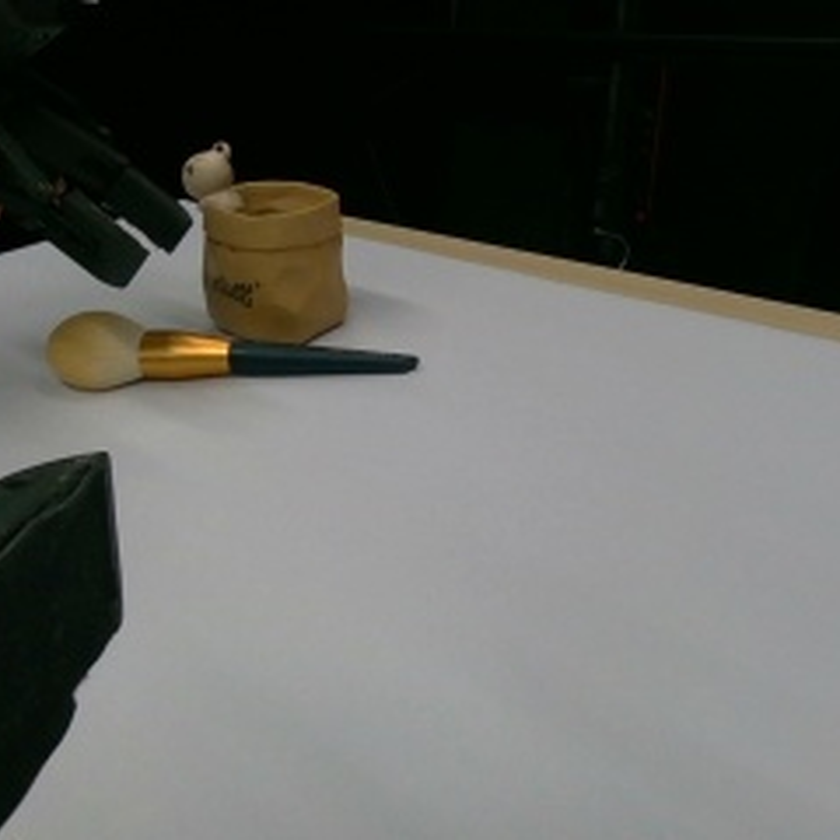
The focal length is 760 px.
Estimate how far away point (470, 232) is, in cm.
170.7
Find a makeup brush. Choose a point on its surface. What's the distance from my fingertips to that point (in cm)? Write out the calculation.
Where the fingertips would meet: at (472, 464), depth: about 11.2 cm
Makeup brush: at (106, 355), depth: about 38.7 cm
Ahead = object depth - fingertip depth = 38.7 - 11.2 = 27.5 cm
Right of the fingertips: about -16.4 cm
Down from the fingertips: about -3.9 cm
Distance = sqrt(ahead^2 + right^2 + down^2) = sqrt(27.5^2 + (-16.4)^2 + (-3.9)^2) = 32.3 cm
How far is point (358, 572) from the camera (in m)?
0.272
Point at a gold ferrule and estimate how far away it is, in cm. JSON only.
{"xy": [180, 355], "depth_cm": 39.7}
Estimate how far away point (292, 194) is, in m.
0.450
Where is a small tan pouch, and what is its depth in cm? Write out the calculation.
Location: (271, 253)
Edges: (203, 265), (340, 259)
Size in the image = sqrt((340 - 203)^2 + (265 - 259)^2) = 137 px
Physical size: about 7.6 cm
Distance = focal length * physical size / size in the image = 760 * 7.6 / 137 = 42.2 cm
